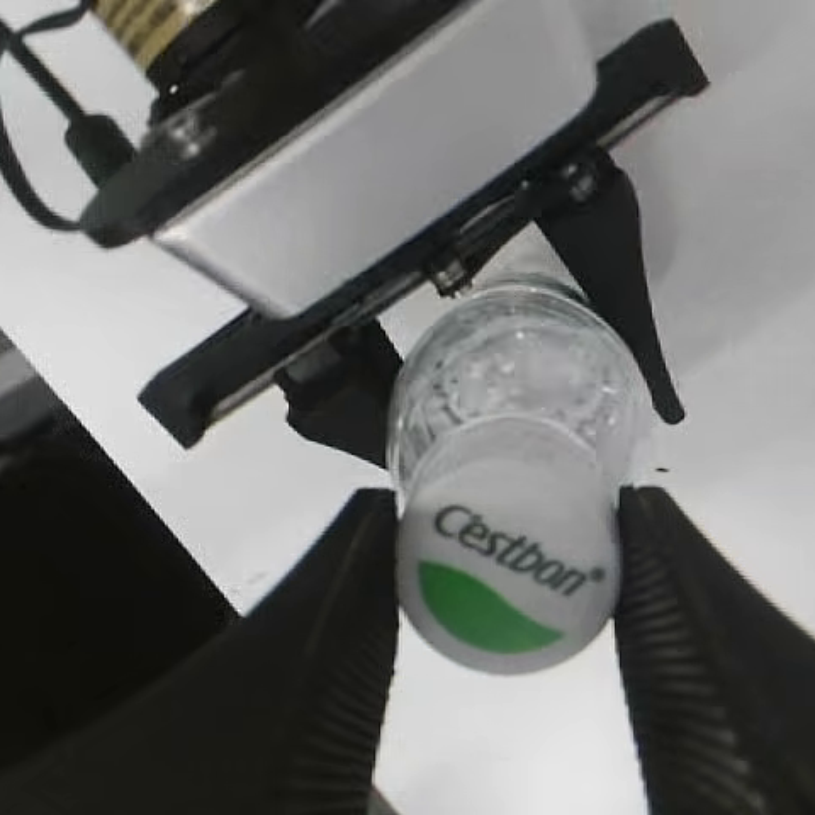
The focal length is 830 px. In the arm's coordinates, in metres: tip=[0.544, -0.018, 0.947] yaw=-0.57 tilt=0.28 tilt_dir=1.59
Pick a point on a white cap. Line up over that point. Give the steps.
White cap: pixel (510, 569)
Where the gripper would land: (510, 551)
Offset right in the picture ≈ 0.003 m
Offset up in the picture ≈ 0.002 m
Picture right, in the arm's axes = (cos(yaw), sin(yaw)) = (cos(-0.57), sin(-0.57)) = (0.842, -0.540)
Picture up, in the arm's axes = (-sin(yaw), cos(yaw)) = (0.540, 0.842)
Move = offset right × picture right + offset up × picture up = 0.003 × (0.842, -0.540) + 0.002 × (0.540, 0.842) = (0.004, 0.000) m
Goal = tip + move = (0.544, -0.018) + (0.004, 0.000) = (0.548, -0.018) m
Length of the move = √(0.004² + 0.000²) = 0.004 m
Lined up before moving (within 0.02 m)? 0.004 < 0.02, so yes
